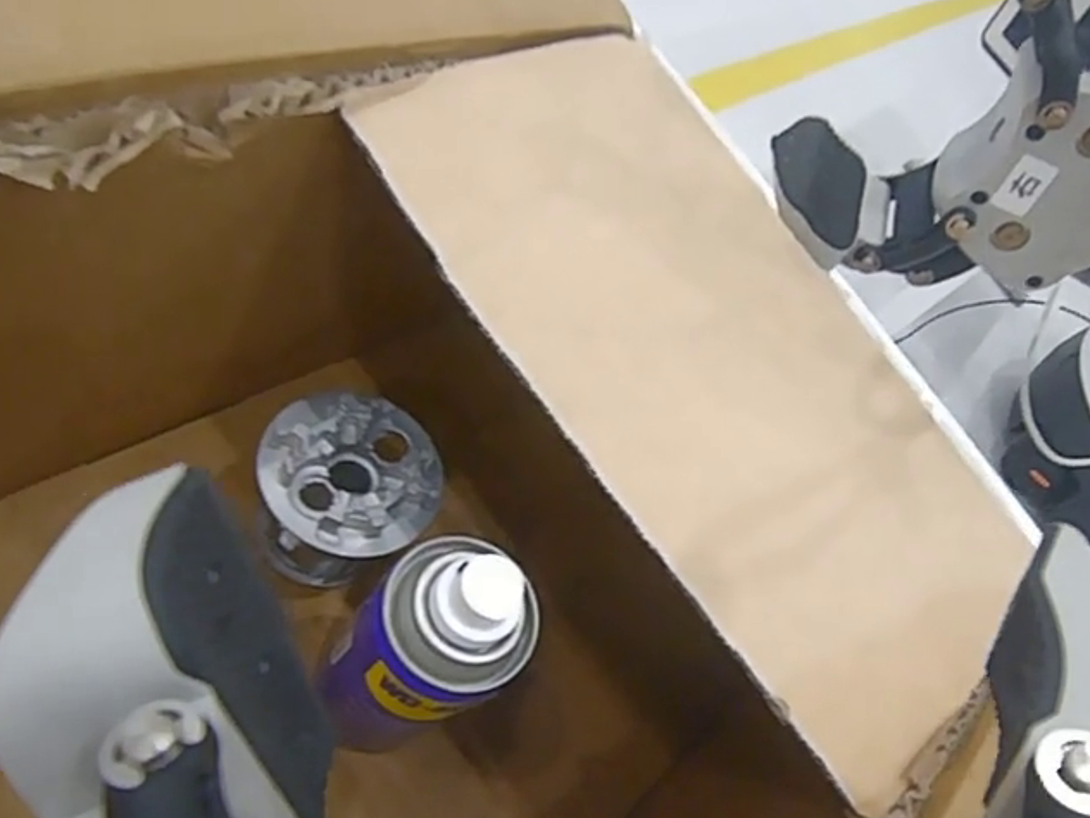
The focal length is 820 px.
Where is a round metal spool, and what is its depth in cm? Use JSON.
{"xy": [349, 465], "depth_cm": 26.8}
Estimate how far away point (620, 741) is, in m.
0.34
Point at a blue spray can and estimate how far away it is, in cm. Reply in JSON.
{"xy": [440, 648], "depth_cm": 21.1}
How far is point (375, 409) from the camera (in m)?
0.27
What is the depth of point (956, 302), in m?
2.07
